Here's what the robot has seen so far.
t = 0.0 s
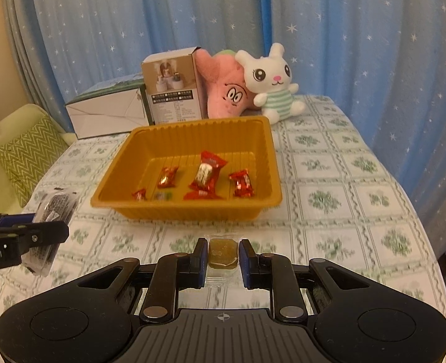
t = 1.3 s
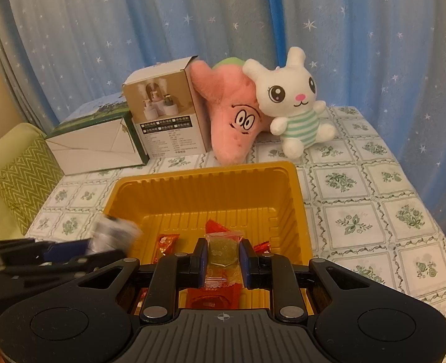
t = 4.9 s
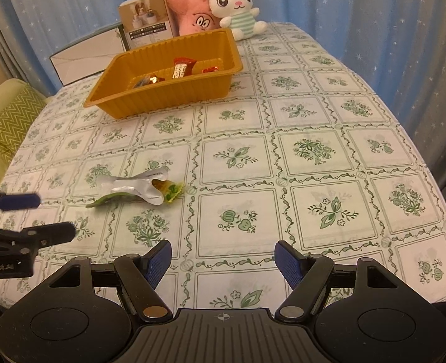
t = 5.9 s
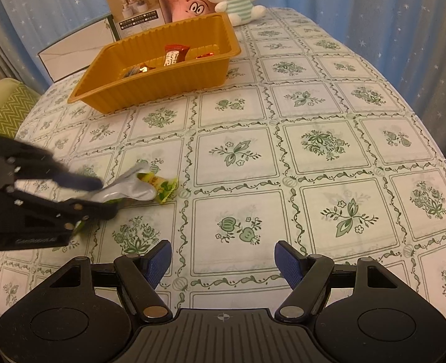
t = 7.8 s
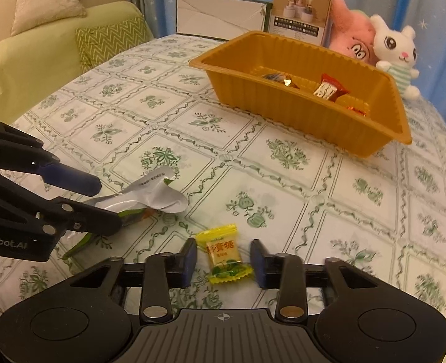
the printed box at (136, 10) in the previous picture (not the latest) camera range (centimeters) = 45.5
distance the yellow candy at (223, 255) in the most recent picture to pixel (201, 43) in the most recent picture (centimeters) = 54.3
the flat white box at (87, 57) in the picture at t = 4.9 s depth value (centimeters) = 54.8
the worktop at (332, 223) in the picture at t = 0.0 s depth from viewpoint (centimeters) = 30.9
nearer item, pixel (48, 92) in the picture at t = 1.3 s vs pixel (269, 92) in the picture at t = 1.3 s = pixel (269, 92) in the picture at t = 1.3 s
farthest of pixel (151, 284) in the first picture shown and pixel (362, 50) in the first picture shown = pixel (362, 50) in the first picture shown
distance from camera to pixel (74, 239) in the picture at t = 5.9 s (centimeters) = 22.0
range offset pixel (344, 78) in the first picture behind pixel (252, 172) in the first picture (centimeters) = 24.0
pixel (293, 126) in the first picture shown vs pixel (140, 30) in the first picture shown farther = pixel (140, 30) in the first picture shown
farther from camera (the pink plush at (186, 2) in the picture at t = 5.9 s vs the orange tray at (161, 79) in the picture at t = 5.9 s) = pink plush
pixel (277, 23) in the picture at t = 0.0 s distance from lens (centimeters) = 55.5
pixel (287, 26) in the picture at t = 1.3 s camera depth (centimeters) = 44.4
